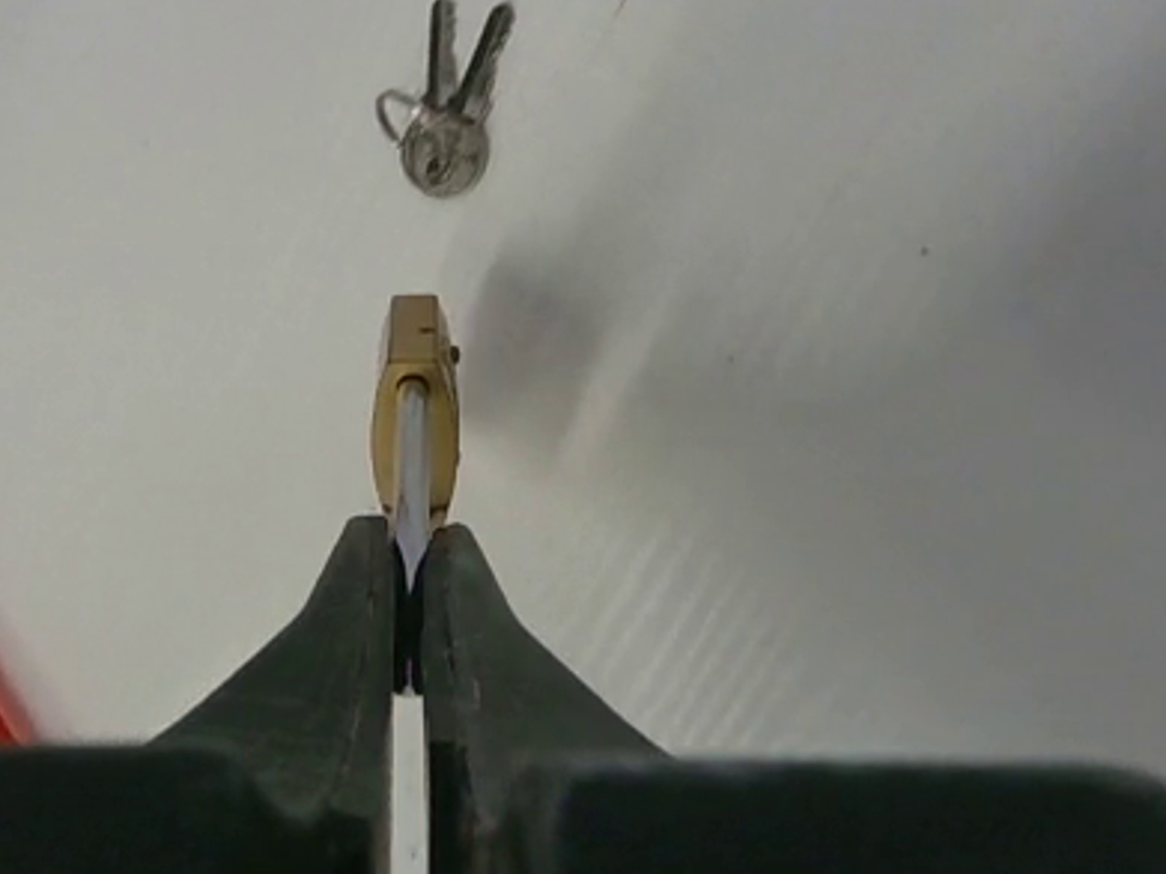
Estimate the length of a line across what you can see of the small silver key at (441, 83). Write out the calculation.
True span ≈ 3.2 cm
Endpoints: (422, 188), (455, 9)
Span in pixels = √((455 - 422)² + (188 - 9)²) = 182 px
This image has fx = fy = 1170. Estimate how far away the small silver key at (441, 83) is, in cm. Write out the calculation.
Depth = focal length × true span / span in pixels = 1170 × 3.2 / 182 = 20.6 cm
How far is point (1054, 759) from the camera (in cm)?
14.6
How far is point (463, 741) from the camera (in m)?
0.078
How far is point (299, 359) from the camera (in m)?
0.237
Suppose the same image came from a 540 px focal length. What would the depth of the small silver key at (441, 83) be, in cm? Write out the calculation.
Depth = focal length × true span / span in pixels = 540 × 3.2 / 182 = 9.5 cm
